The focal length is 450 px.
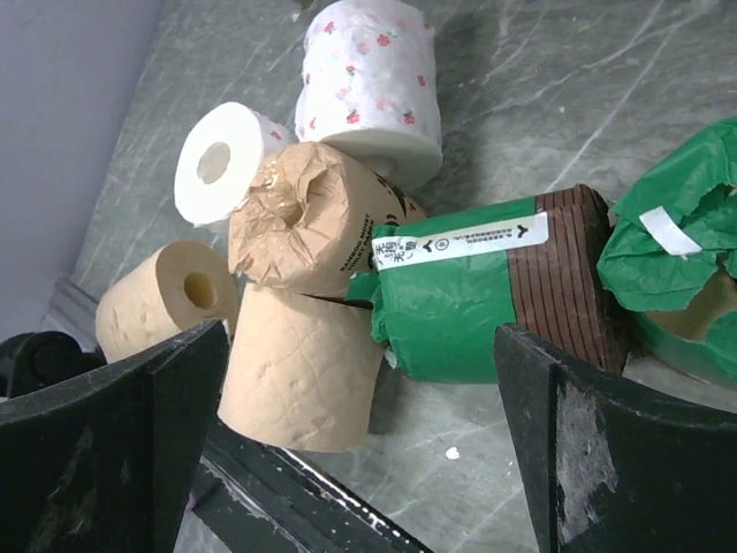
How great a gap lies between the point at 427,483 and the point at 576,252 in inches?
8.76

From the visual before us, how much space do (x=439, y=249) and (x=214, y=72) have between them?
0.502 m

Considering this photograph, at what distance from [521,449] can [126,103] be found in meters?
0.816

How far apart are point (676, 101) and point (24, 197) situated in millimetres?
806

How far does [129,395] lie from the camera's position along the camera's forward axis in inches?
3.40

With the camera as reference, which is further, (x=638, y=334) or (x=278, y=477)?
(x=278, y=477)

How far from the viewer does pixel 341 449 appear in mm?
329

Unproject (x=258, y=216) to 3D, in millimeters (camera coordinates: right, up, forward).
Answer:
(-85, 41, 325)

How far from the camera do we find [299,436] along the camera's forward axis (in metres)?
0.314

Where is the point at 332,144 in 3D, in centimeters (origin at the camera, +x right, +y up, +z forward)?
(-3.2, 9.2, 32.3)

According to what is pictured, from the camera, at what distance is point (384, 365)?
0.385 meters

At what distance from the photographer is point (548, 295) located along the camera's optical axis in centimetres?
21.9

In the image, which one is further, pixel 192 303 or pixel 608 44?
pixel 192 303

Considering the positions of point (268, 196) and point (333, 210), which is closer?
point (333, 210)

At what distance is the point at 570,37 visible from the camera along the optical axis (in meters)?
0.348

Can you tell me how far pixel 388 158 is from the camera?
345 mm

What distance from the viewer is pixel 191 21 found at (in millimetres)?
656

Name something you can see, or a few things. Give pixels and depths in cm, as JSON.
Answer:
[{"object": "bare tan roll", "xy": [299, 369], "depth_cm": 31.3}, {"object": "green-wrapped roll", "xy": [461, 300], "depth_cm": 24.1}, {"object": "plain white roll", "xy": [225, 161], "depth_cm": 38.3}, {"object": "floral white roll", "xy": [369, 80], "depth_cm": 31.7}]
